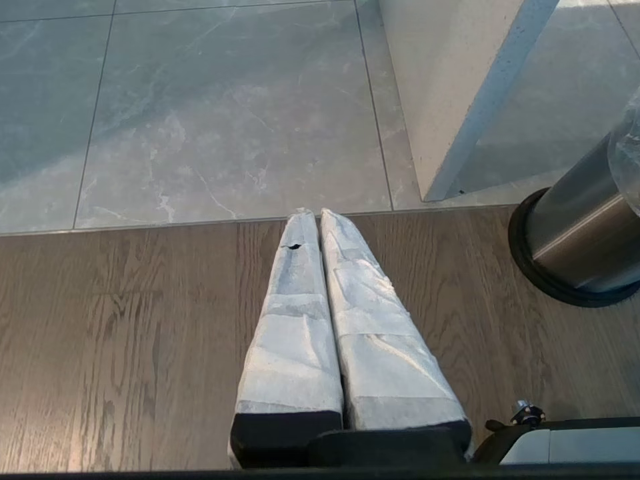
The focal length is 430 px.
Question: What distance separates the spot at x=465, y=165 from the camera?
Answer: It's 89.9 cm away.

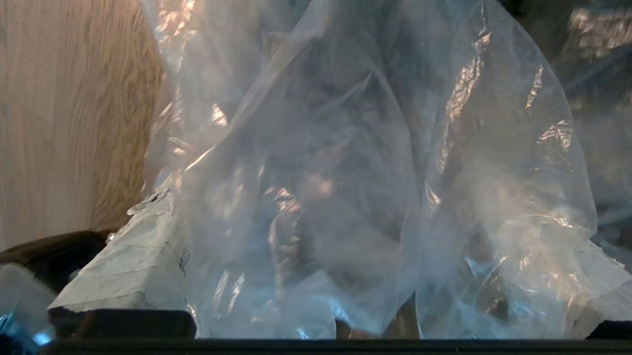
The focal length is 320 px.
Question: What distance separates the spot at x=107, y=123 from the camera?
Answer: It's 55.3 cm away.

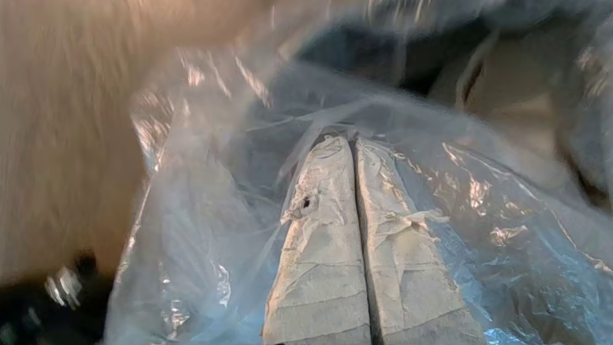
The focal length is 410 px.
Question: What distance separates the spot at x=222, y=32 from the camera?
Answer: It's 46.4 cm away.

